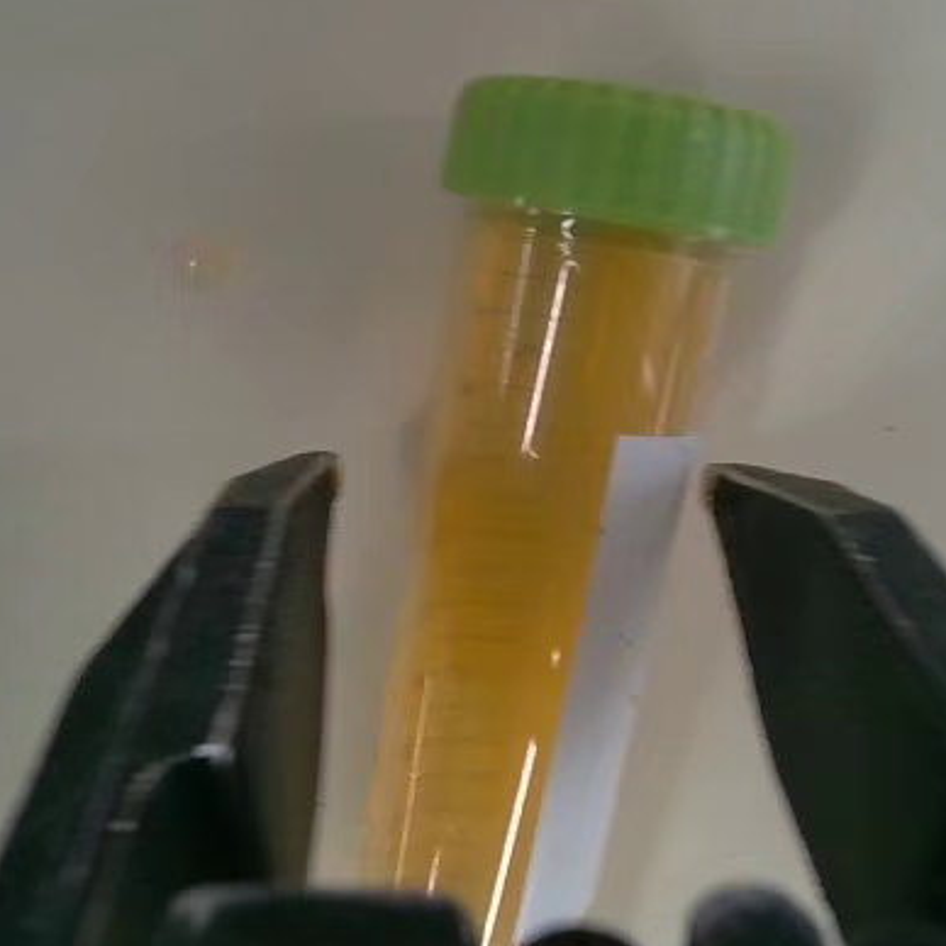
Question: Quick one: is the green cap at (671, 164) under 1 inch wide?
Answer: yes

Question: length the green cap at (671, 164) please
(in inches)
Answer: 1.3 inches

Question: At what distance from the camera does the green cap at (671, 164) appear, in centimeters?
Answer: 8.8 centimeters

